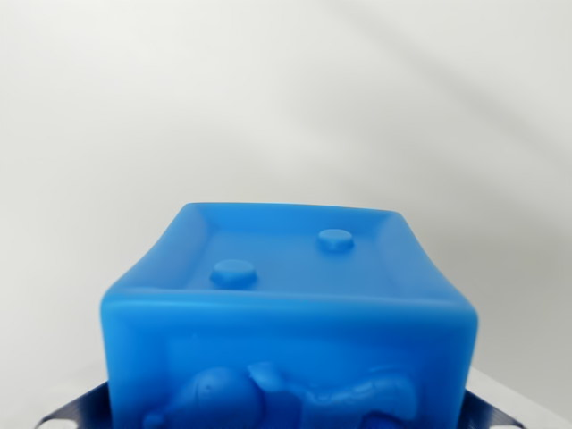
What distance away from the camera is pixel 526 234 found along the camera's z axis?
10.93 inches

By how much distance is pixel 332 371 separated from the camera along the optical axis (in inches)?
2.85

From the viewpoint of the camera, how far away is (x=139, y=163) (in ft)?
0.871

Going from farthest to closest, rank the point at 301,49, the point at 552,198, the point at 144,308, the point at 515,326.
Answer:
the point at 515,326 > the point at 552,198 > the point at 301,49 > the point at 144,308

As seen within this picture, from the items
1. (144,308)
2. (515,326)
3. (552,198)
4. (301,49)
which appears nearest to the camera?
(144,308)

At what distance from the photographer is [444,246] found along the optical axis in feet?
0.918

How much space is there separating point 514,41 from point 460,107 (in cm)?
4.3

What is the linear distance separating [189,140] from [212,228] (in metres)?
0.173

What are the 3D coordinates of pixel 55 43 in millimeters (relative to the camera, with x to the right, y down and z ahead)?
(-129, -94, 248)

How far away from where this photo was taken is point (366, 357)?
0.235ft

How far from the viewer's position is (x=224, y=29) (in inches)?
9.68

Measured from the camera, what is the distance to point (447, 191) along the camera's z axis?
0.270m

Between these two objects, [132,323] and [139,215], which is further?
[139,215]

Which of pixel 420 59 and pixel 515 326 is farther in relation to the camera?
pixel 515 326

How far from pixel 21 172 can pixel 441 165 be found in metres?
0.246

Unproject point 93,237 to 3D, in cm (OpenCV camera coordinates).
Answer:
(-12.2, 1.3, 27.8)

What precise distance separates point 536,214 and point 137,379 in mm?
266

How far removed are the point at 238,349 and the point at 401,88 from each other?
0.217 m

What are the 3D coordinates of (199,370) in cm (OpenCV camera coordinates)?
(-1.5, 2.5, 7.2)

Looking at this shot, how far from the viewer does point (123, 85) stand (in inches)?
9.98

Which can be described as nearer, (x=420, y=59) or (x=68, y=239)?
(x=420, y=59)

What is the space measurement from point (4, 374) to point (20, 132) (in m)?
0.164

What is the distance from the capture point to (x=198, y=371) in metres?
0.072
